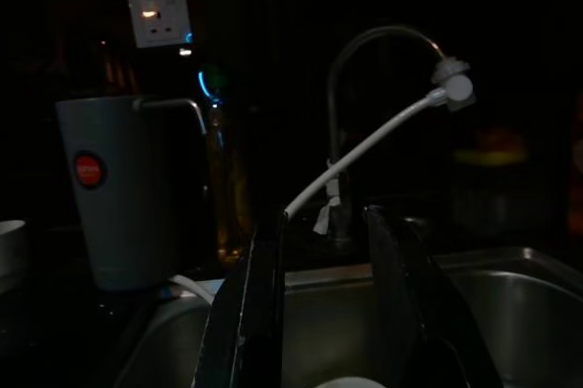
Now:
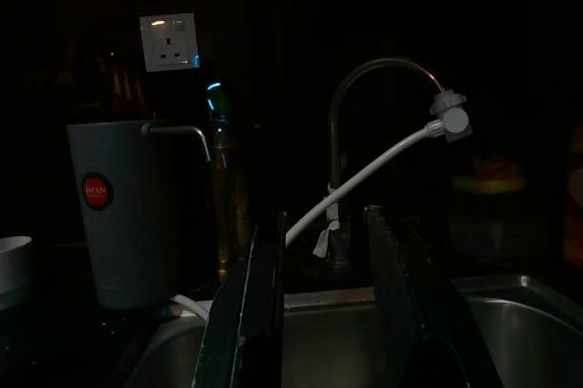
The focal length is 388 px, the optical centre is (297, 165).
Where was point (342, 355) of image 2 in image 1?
[345, 330]
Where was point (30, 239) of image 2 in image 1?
[23, 223]
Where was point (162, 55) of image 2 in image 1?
[153, 30]
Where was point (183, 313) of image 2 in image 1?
[182, 294]
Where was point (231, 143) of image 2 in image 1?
[228, 120]
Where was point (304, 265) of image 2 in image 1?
[304, 242]
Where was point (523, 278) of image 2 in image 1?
[526, 250]
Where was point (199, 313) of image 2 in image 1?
[199, 293]
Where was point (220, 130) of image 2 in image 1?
[215, 106]
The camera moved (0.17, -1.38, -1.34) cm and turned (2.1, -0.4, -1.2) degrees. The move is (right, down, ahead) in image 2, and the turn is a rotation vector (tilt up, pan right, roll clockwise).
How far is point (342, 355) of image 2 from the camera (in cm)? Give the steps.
Same point in image 1: (345, 330)
Lens distortion: small
Without the rotation = (345, 330) rotated by (-2.1, 0.4, 1.2) degrees = (345, 348)
Disparity in y = 348 - 355 = -7 px, too small to triangulate
Estimated depth ≈ 46.6 cm
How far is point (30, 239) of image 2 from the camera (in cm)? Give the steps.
Same point in image 1: (23, 223)
Lens distortion: small
Without the rotation = (23, 223) rotated by (-2.1, 0.4, 1.2) degrees = (24, 232)
Disparity in y = 232 - 239 = -7 px, too small to triangulate
Estimated depth ≈ 55.2 cm
